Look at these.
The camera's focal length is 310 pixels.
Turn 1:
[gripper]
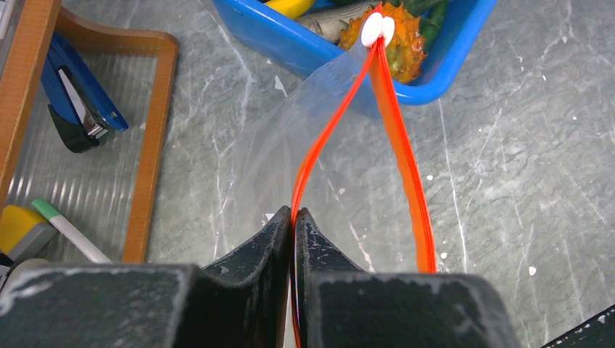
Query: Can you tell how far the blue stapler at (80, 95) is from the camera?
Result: 0.355 m
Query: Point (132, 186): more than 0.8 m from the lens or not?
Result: No
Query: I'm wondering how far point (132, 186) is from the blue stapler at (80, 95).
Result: 0.118 m
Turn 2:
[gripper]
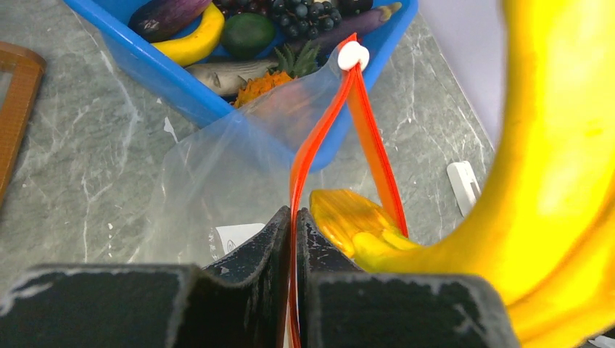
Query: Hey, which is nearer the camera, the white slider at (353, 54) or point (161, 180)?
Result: The white slider at (353, 54)
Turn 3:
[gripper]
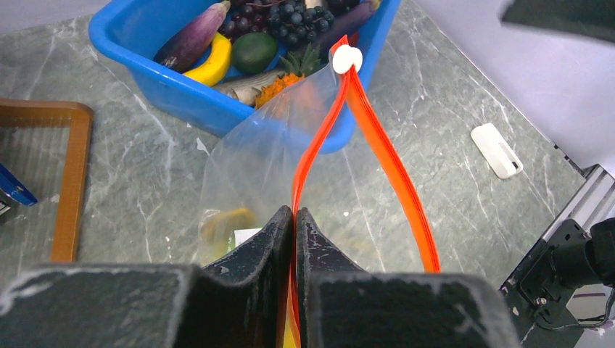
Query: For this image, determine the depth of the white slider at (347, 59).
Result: 0.170 m
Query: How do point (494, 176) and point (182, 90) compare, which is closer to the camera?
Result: Point (182, 90)
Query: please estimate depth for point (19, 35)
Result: 0.441 m
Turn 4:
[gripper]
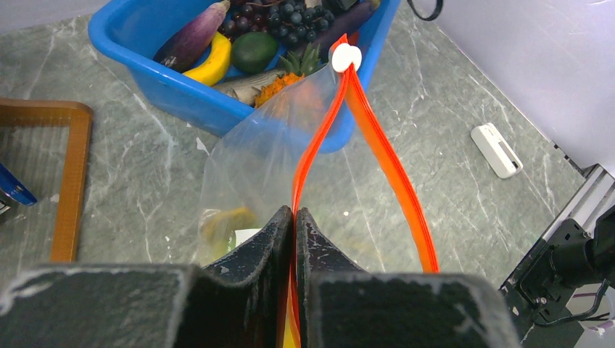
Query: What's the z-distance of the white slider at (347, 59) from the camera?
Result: 0.174 m
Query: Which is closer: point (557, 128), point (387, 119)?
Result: Point (387, 119)
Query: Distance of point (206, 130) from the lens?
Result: 0.444 m
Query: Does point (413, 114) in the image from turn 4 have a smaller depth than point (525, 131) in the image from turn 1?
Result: No
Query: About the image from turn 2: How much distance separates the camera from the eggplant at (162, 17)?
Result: 0.378 m
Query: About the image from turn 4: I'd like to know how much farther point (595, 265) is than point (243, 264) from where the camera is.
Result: 0.357 m
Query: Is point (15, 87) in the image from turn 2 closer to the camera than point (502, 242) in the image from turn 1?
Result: Yes
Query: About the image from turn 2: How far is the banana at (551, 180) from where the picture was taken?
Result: 0.076 m
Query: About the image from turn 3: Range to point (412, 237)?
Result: 0.465 m
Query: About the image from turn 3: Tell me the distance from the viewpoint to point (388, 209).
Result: 0.475 m
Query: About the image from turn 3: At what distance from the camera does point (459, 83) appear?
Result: 0.645 m
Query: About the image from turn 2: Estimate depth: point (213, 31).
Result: 0.416 m
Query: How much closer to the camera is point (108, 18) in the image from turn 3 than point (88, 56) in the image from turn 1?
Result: 0.069 m
